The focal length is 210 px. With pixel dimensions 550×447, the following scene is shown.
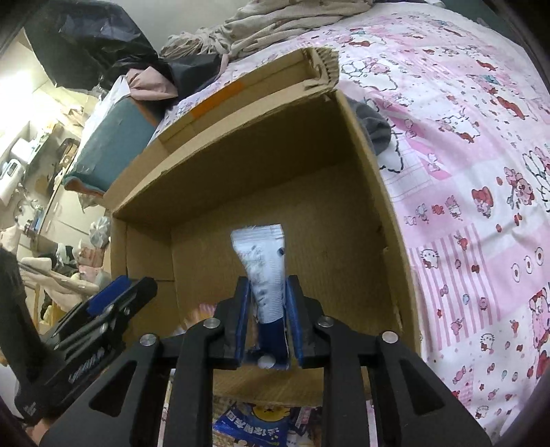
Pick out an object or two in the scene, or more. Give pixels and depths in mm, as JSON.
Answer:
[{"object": "blue-and-white snack packet", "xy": [265, 272], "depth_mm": 117}, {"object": "grey cloth", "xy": [375, 127], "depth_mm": 197}]

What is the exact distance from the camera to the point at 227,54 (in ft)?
2.254

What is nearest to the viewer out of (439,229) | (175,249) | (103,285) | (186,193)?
(439,229)

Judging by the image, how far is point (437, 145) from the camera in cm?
16.8

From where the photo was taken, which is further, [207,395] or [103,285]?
[103,285]

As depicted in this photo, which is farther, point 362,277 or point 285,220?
point 285,220

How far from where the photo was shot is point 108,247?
1755mm

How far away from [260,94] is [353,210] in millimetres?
213

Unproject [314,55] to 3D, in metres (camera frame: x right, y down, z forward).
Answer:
(0.047, -0.169, 0.151)

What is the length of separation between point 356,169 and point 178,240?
251 millimetres

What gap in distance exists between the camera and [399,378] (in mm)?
43

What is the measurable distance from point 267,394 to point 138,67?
1137 mm

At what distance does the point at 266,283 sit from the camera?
0.112 meters

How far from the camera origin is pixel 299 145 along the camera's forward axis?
0.163 m

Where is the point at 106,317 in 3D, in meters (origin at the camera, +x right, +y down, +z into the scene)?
(-0.105, 0.058, 0.100)

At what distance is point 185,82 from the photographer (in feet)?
2.053

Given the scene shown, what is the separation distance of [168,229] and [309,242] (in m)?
0.209

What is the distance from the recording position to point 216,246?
0.258 metres
